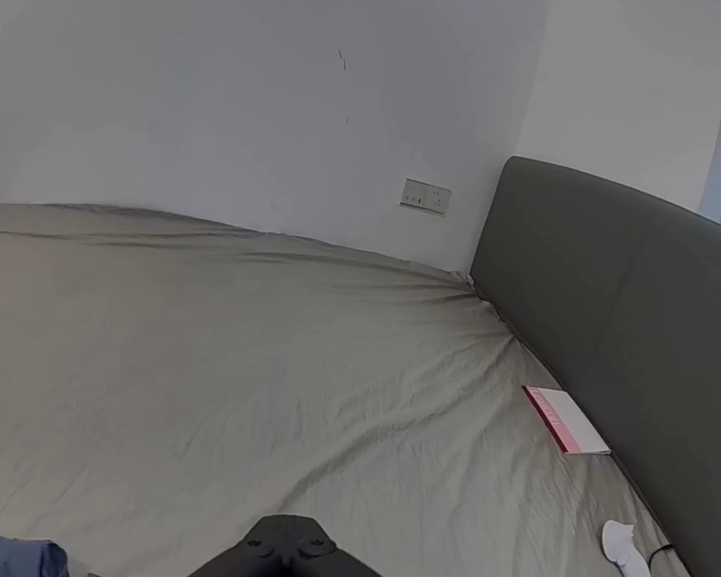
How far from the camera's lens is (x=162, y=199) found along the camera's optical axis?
50.57 inches

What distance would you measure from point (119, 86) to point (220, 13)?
1.383ft

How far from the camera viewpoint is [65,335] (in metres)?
0.563

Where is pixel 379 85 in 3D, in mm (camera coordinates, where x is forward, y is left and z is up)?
(1261, -85, 694)

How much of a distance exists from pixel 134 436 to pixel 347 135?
3.824 feet

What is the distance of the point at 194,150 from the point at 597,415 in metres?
1.408

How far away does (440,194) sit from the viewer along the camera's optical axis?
143.7 cm

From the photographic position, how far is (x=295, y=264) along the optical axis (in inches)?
45.52

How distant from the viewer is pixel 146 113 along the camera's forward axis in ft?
3.797

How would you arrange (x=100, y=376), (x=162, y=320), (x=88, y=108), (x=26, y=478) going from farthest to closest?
1. (x=88, y=108)
2. (x=162, y=320)
3. (x=100, y=376)
4. (x=26, y=478)

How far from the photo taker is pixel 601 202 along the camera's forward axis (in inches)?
34.59

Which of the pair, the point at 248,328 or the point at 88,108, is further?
the point at 88,108

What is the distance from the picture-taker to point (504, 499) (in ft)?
1.686

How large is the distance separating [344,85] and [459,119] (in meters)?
0.417

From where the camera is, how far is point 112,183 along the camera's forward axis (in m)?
1.222

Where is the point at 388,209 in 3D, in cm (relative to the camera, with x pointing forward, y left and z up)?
(143.4, -10.5, 28.7)

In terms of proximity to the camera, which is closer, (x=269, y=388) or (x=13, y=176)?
(x=269, y=388)

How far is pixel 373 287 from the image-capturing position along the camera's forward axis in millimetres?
1147

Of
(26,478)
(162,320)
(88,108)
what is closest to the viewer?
(26,478)

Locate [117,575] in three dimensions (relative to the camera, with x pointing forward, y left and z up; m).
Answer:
(0.257, 0.226, -0.272)

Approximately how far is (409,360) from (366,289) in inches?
13.68

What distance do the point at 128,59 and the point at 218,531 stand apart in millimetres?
1433

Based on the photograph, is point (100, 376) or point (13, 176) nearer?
point (100, 376)
